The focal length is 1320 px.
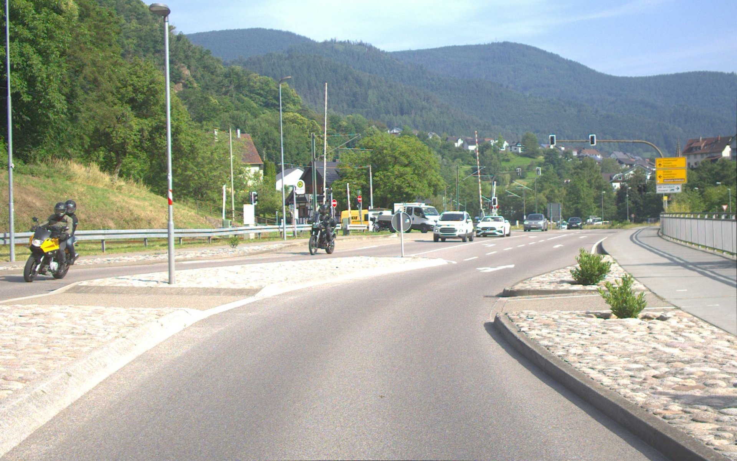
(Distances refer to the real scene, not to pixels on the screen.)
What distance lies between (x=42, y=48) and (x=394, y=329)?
179 feet

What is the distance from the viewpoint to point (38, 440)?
8542mm

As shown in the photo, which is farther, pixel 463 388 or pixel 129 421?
pixel 463 388

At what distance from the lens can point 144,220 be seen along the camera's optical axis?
7550 centimetres

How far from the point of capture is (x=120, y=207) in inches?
3010

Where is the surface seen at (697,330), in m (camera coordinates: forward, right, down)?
(16.65, 4.19, 1.31)

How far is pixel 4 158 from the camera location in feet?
233

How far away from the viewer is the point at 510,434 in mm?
9049

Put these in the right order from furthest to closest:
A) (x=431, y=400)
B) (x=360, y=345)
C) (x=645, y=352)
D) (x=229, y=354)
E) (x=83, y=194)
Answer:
1. (x=83, y=194)
2. (x=360, y=345)
3. (x=229, y=354)
4. (x=645, y=352)
5. (x=431, y=400)

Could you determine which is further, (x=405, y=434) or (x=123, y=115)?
(x=123, y=115)

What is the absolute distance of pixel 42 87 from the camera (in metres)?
70.6

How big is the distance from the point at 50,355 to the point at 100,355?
475 millimetres

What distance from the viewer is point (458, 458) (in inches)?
320

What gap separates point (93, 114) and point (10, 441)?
68.8m

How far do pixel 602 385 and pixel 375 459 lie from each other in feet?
10.9

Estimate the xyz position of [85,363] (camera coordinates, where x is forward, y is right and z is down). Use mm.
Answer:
(12103, -2583, 1261)

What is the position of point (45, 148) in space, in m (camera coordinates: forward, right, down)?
(75.86, -18.47, -4.44)

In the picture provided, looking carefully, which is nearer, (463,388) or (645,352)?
(463,388)

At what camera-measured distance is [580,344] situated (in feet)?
48.1

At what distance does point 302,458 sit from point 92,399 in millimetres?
3260

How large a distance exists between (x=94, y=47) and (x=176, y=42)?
51.2m

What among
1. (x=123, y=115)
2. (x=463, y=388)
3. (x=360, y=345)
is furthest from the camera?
(x=123, y=115)

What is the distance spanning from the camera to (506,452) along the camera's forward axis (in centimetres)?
822
